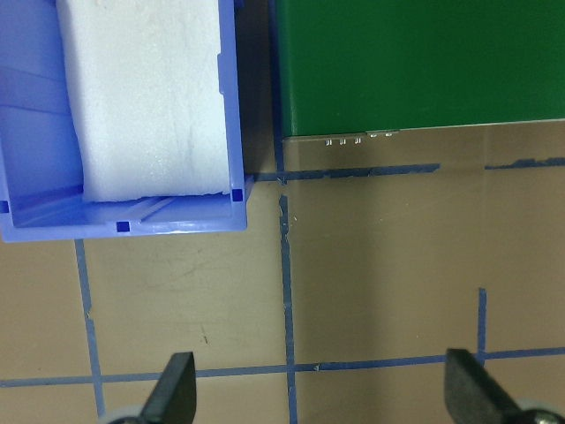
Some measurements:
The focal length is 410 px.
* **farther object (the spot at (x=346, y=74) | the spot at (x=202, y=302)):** spot at (x=202, y=302)
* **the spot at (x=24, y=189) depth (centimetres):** 36
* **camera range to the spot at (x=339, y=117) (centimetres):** 39
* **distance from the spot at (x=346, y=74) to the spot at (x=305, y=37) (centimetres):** 5
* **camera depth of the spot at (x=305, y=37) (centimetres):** 38
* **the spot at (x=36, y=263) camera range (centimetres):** 49
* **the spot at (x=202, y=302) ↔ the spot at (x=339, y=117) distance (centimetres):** 27
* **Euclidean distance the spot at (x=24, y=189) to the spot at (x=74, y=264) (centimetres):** 16
